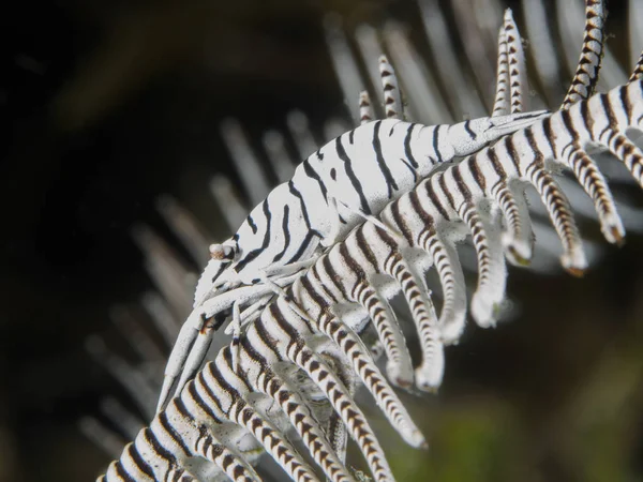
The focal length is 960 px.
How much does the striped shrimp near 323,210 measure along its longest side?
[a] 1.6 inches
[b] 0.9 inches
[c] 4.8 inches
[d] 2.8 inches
b
